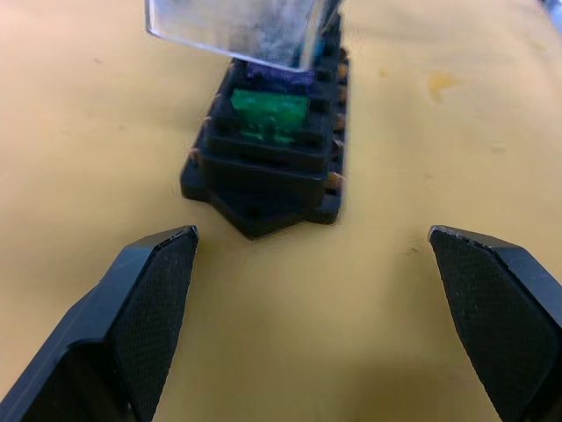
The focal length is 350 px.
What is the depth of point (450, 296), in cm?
8.9
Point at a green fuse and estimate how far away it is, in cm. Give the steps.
Location: (274, 114)
Endpoints: (239, 114), (303, 121)
Apparent size = sqrt((303 - 239)^2 + (121 - 114)^2) = 64 px
True size ≈ 1.9 cm
Distance from the camera = focal length * true size / apparent size = 350 * 1.9 / 64 = 10.4 cm
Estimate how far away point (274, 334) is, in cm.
9.6
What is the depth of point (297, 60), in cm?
8.6
